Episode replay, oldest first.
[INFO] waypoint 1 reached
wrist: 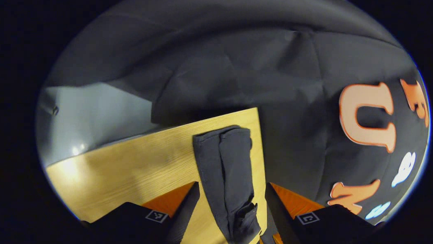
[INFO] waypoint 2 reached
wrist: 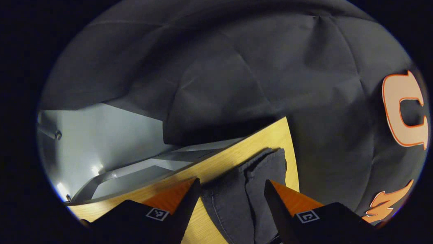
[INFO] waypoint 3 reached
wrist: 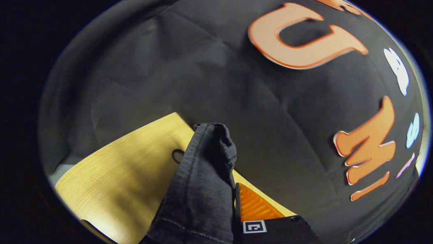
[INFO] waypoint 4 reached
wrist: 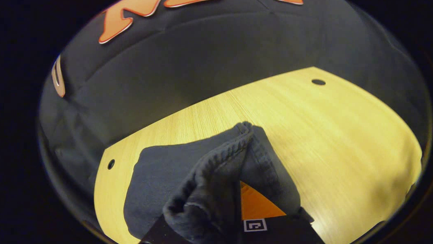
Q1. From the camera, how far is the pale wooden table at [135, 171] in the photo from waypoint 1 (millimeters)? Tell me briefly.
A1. Somewhere near 175 millimetres.

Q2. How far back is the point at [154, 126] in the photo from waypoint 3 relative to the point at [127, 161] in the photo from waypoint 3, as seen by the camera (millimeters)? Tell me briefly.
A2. Close to 161 millimetres.

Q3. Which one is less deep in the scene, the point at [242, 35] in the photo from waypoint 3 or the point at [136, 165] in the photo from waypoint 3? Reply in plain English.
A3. The point at [136, 165] in the photo from waypoint 3, I think.

